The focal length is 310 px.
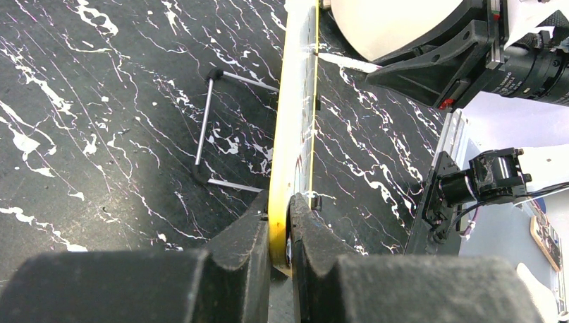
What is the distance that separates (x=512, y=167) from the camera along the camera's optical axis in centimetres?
49.6

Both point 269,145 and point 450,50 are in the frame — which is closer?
point 450,50

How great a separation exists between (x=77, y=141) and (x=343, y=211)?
338 millimetres

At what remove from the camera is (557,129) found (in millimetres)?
707

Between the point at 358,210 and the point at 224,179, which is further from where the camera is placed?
the point at 358,210

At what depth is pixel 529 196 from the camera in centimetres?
49.1

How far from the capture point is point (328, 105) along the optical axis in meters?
0.503

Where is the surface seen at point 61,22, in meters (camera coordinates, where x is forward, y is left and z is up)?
(0.310, 0.230, 0.143)

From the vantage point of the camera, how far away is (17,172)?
252 millimetres

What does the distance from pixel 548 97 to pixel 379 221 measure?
272 millimetres

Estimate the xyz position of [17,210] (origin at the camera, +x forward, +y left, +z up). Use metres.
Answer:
(0.244, 0.217, -0.040)

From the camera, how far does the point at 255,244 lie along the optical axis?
84mm

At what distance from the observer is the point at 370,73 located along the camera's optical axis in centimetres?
33.8

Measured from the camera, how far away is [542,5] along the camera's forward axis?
0.718 feet

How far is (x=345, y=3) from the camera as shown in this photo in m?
0.537

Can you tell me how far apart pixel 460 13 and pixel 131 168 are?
345 mm

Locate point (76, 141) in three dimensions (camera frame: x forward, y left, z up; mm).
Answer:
(284, 196, 19)

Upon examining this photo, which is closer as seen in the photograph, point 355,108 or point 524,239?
point 355,108

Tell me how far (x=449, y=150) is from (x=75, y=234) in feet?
2.352

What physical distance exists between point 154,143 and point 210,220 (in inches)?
4.05

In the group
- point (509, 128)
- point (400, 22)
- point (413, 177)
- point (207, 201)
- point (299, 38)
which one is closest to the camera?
point (299, 38)

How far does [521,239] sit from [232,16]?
2.819ft

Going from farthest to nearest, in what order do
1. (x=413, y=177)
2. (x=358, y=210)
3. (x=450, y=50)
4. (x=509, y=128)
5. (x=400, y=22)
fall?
(x=509, y=128) > (x=413, y=177) > (x=400, y=22) > (x=358, y=210) > (x=450, y=50)
